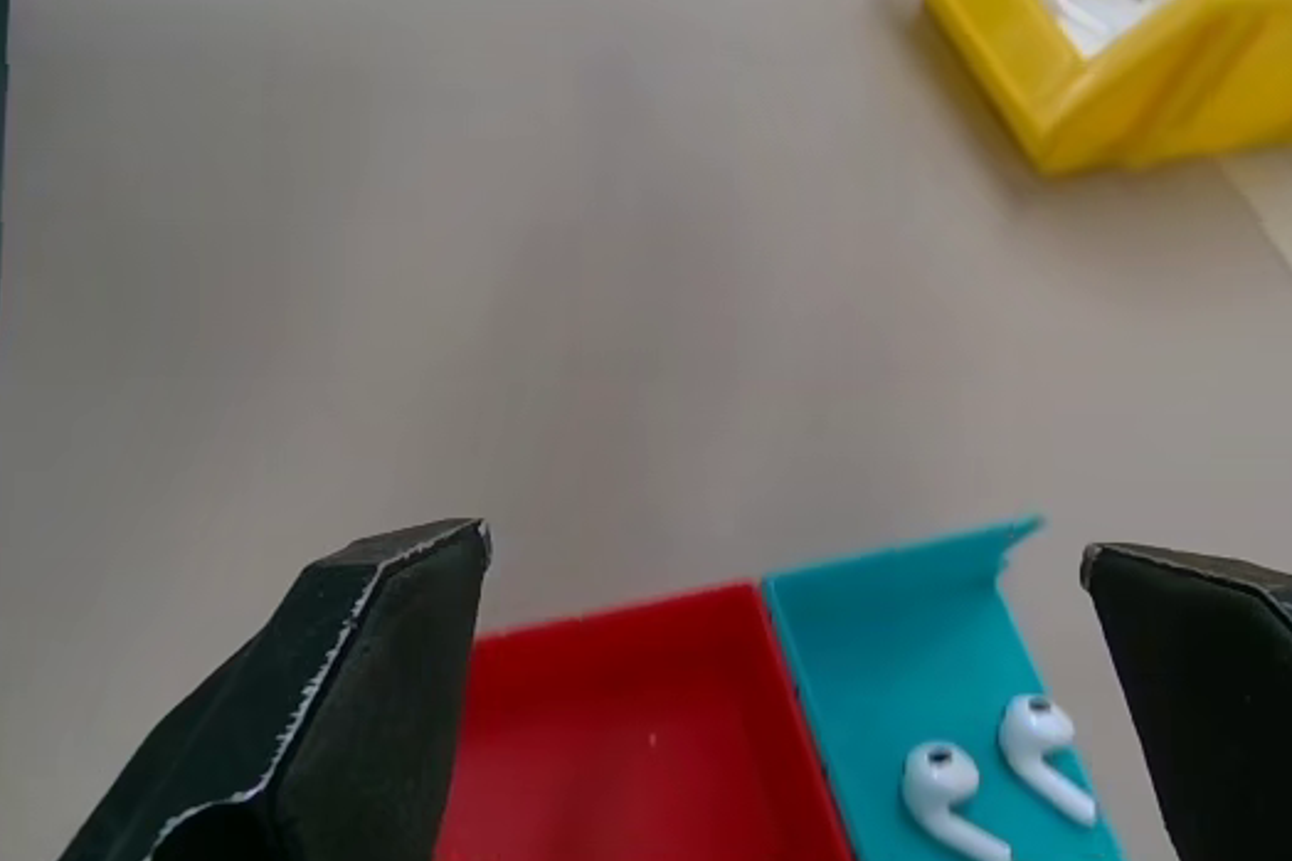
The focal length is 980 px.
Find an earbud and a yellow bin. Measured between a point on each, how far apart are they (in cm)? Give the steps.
Earbud: at (943, 775), depth ≈ 19.7 cm
Yellow bin: at (1275, 48), depth ≈ 29.5 cm
Gap in the image plane ≈ 23.1 cm
Depth gap = 29.5 − 19.7 = 9.8 cm
Total distance = √(gap in the image plane² + depth gap²) = √(23.1² + 9.8²) = 25.1 cm
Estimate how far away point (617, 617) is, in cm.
17.4
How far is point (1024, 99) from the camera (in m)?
0.297
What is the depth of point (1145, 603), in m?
0.092
